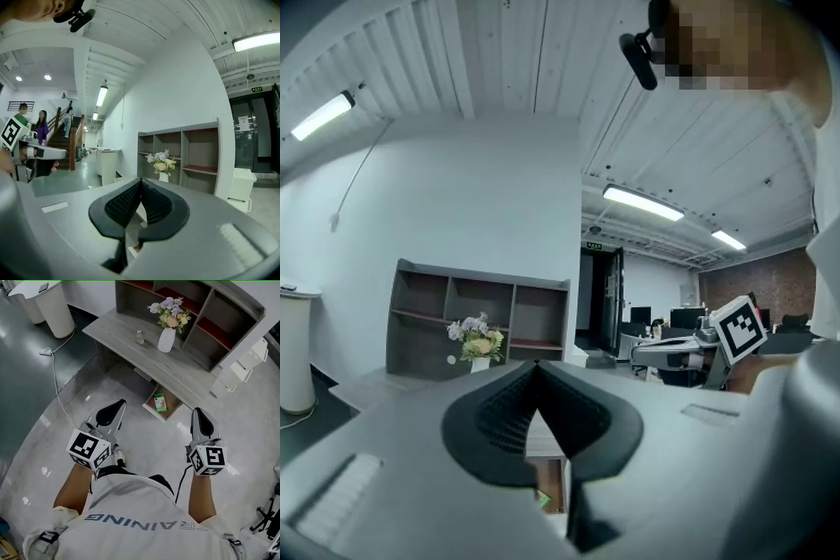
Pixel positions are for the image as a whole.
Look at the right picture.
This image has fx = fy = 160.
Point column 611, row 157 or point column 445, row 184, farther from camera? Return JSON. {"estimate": "point column 611, row 157"}
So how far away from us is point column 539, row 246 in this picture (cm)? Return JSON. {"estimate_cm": 90.2}
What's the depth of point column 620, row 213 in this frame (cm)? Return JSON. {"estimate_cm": 267.6}
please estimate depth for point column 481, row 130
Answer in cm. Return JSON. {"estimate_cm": 95.8}
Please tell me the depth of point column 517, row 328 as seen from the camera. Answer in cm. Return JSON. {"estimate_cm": 79.7}
